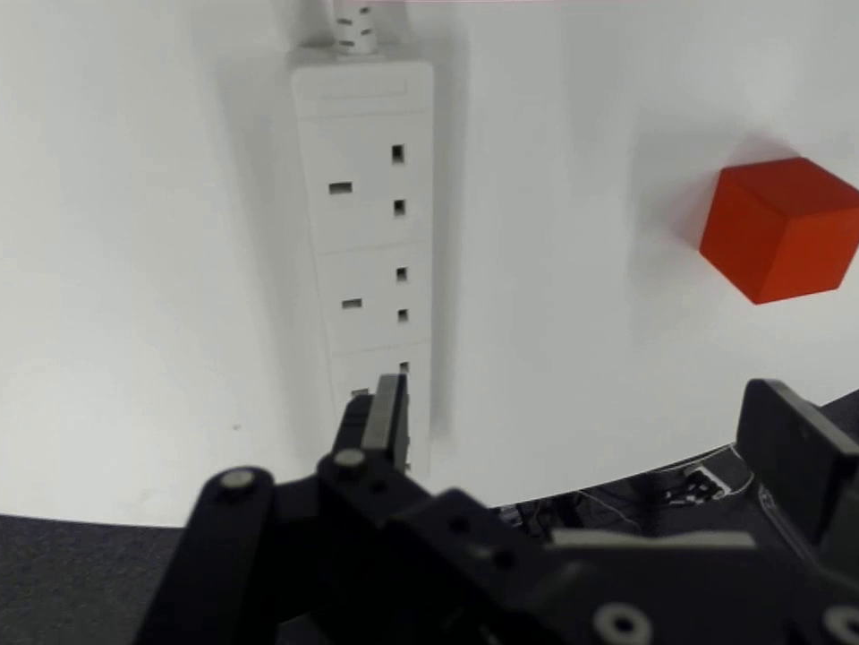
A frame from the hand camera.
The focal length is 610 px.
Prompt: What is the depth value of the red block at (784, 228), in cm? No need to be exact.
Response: 27 cm

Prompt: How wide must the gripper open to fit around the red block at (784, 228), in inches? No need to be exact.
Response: 3 in

